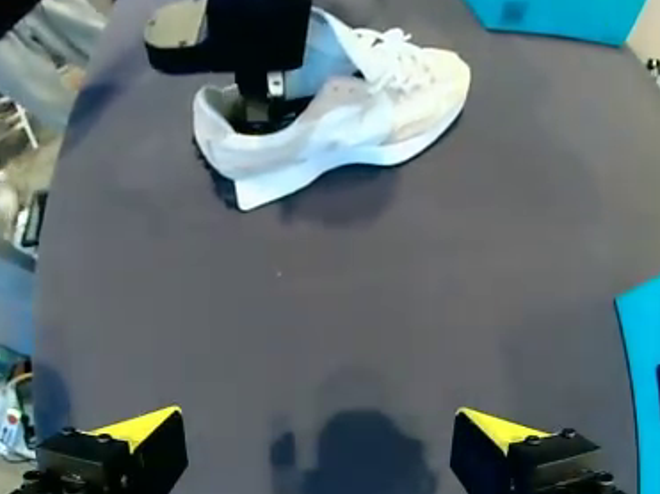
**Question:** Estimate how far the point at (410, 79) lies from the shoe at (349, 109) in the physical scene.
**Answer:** 73 millimeters

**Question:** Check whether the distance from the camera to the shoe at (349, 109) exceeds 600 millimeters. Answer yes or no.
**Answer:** no

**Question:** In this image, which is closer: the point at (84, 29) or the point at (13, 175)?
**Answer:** the point at (84, 29)

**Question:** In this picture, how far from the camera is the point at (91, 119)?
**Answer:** 447 millimeters

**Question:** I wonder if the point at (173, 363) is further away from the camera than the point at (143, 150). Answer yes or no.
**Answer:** no

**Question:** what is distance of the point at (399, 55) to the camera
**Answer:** 321 millimeters

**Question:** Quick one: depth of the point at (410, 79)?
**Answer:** 321 millimeters

